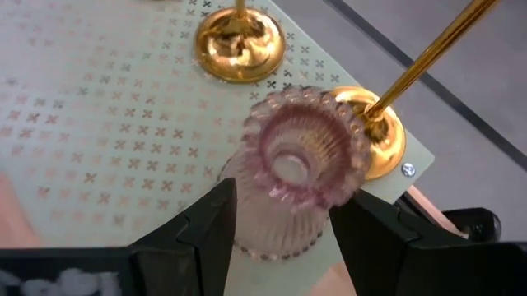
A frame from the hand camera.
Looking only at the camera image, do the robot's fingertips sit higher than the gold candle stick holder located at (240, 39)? No
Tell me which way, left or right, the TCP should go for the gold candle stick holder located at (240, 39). Left
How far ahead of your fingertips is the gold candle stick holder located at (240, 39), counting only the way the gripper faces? 9.7 cm
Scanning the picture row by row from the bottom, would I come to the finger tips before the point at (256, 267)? No
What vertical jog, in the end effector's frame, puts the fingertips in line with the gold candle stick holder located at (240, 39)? 6.0 cm up
